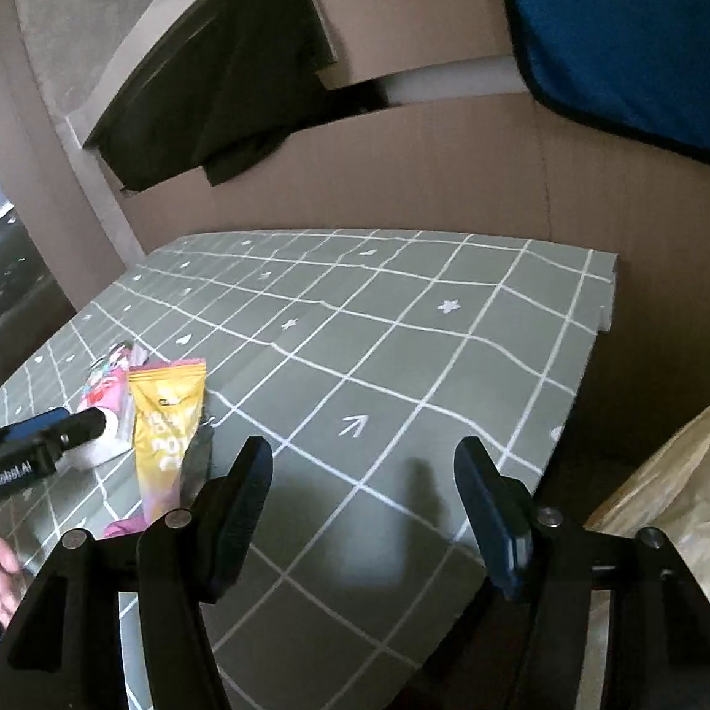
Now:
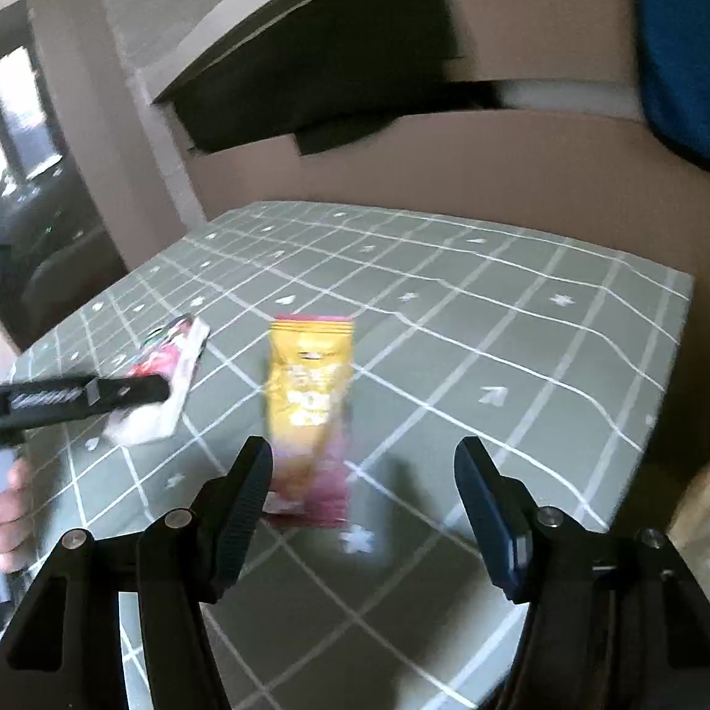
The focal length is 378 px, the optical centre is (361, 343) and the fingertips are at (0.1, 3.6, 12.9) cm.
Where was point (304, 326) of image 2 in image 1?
[164, 373]
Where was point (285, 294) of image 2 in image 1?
[184, 333]
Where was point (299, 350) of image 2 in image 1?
[159, 398]
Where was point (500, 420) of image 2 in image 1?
[358, 454]
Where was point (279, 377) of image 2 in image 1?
[142, 426]
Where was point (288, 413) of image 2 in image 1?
[157, 459]
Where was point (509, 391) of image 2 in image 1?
[371, 420]
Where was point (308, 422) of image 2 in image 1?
[170, 467]
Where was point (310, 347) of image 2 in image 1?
[169, 393]
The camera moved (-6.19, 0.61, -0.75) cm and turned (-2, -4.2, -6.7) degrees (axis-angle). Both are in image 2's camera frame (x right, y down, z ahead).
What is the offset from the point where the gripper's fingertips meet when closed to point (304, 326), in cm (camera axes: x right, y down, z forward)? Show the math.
Match in image 1: (164, 373)
Lens distortion: too large to triangulate
Estimated depth ≈ 18.9 cm
Right of the camera = (x - centre x) × depth / focal length = (304 - 361) × 18.9 / 378 = -2.9 cm
Down from the camera = (y - centre y) × depth / focal length = (326 - 343) × 18.9 / 378 = -0.8 cm
From the fingertips = (right, down, depth) - fingertips = (-2.9, -0.8, 18.9) - (0.1, 3.6, 12.9) = (-3.0, -4.4, 6.0) cm
Between the fingers? no
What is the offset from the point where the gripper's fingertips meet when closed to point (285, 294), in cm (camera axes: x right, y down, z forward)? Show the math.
Match in image 1: (184, 333)
Lens distortion: too large to triangulate
Estimated depth ≈ 31.7 cm
Right of the camera ≈ -6.5 cm
Down from the camera ≈ -4.2 cm
From the fingertips = (right, down, depth) - fingertips = (-6.5, -4.2, 31.7) - (0.1, 3.6, 12.9) = (-6.6, -7.8, 18.8) cm
Between the fingers? no
